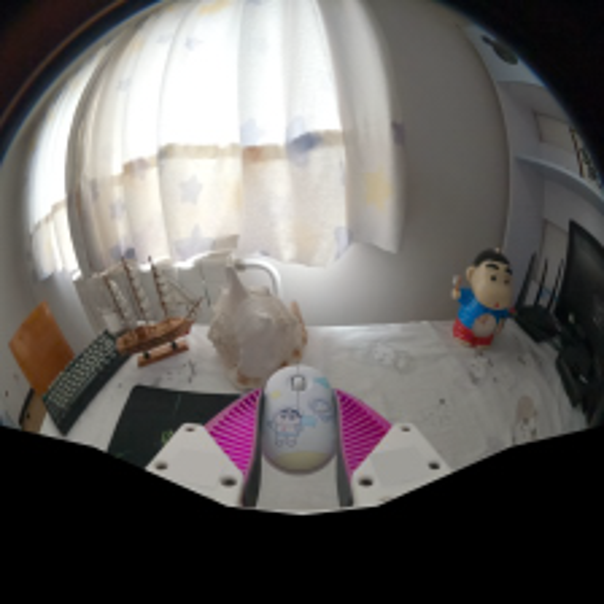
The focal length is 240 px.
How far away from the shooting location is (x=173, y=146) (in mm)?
466

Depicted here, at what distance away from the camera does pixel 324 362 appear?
452 millimetres

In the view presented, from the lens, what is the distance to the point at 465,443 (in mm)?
255

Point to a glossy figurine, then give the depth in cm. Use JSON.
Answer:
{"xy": [484, 297], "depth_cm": 38.2}

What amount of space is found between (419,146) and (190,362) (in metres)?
0.838

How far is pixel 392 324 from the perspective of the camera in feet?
1.779

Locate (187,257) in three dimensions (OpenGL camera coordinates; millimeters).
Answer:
(-344, 130, -640)

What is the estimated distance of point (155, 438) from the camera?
27.8 centimetres

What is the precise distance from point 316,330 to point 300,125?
0.480 meters

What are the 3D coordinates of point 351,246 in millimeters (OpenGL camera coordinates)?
(152, 166, -700)

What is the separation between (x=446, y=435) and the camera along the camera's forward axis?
0.280m

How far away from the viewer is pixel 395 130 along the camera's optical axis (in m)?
0.429

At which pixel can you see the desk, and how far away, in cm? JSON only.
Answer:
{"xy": [405, 365], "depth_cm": 42.9}

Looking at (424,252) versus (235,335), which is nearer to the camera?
(235,335)

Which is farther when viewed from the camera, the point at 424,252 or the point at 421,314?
the point at 421,314

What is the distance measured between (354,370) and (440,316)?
0.584m

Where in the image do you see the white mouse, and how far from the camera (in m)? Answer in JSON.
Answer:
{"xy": [300, 424], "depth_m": 0.109}

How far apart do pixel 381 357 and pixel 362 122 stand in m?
0.605

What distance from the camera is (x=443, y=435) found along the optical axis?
0.282 meters

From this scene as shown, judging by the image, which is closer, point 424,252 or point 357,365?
point 357,365
